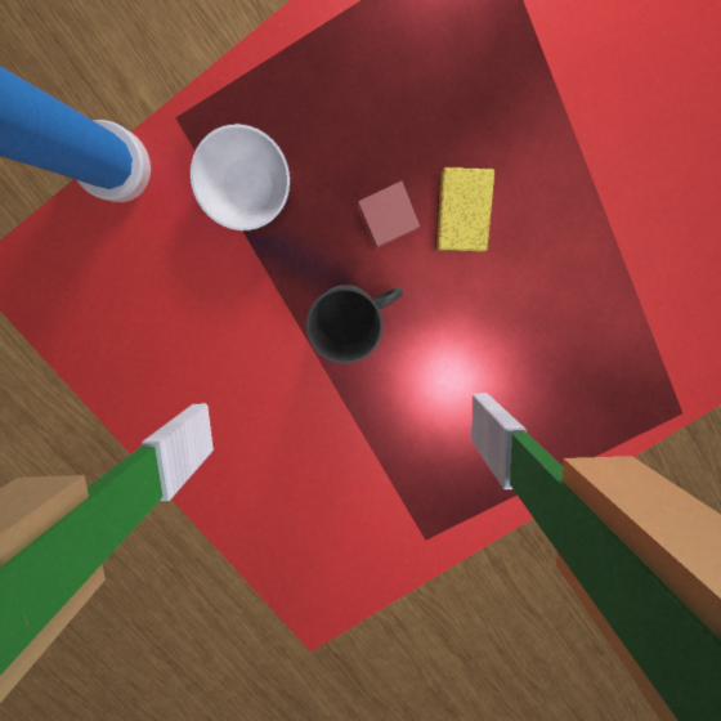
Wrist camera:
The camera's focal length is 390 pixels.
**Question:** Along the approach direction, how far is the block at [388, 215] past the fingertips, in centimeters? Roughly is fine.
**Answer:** 35

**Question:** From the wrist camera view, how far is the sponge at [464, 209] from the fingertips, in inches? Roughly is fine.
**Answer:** 17

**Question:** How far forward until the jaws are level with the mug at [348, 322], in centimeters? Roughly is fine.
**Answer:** 40

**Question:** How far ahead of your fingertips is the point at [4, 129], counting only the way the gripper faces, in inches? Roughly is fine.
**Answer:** 7

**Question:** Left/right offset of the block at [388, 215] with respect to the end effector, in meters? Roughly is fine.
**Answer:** 0.04 right

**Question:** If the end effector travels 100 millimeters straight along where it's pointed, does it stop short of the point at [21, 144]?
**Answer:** Yes

